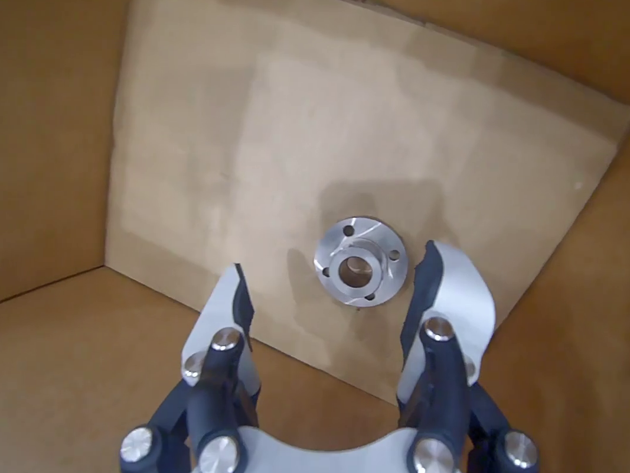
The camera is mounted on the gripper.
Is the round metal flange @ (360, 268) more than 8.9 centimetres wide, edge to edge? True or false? false
